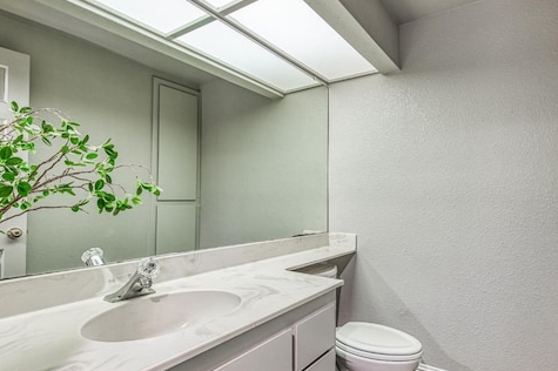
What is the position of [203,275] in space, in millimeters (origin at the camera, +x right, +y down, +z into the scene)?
(-354, 421, 1477)

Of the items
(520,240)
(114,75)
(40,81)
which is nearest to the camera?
(40,81)

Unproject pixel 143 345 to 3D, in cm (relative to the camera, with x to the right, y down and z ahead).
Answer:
(-32, 38, 73)

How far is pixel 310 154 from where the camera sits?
2.39 meters

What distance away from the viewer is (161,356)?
0.68 meters

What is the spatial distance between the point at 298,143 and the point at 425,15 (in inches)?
42.8

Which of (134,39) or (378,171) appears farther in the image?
(378,171)

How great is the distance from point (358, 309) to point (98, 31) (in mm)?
2153

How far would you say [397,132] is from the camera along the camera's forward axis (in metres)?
2.17

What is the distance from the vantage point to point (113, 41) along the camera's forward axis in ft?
4.36

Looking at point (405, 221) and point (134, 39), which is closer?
point (134, 39)

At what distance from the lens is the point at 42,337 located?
29.8 inches

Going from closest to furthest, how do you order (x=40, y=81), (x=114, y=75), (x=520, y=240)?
(x=40, y=81), (x=114, y=75), (x=520, y=240)

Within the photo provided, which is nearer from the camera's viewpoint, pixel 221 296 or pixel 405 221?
pixel 221 296

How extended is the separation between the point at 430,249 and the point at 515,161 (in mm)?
649

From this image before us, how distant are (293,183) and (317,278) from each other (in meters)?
0.98

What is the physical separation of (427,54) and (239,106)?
120 cm

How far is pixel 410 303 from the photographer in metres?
2.07

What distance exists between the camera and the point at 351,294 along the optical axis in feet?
7.48

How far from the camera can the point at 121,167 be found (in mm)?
1308

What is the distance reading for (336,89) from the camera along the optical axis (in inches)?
95.5

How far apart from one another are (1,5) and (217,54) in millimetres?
948

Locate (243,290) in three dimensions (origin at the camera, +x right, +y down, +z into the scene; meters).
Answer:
(-0.14, 0.41, 1.24)
